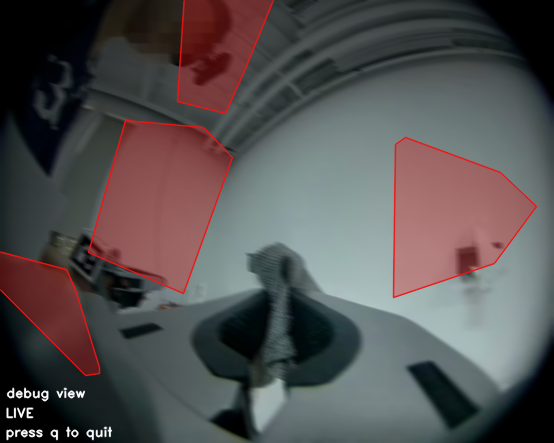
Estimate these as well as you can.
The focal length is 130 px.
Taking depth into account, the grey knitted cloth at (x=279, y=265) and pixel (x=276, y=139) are 156 cm apart.
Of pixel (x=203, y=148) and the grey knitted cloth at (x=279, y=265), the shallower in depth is the grey knitted cloth at (x=279, y=265).
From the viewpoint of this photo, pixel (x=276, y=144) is 130 cm away.
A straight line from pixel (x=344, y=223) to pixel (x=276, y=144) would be 114 cm long.
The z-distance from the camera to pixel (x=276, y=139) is 133 cm.
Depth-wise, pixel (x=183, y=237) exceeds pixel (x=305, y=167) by 55 cm.
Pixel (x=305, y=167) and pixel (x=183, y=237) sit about 168 cm from each other.
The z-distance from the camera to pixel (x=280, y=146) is 123 cm.
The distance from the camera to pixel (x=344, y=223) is 66 cm.
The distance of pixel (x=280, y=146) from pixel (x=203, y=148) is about 138 cm.
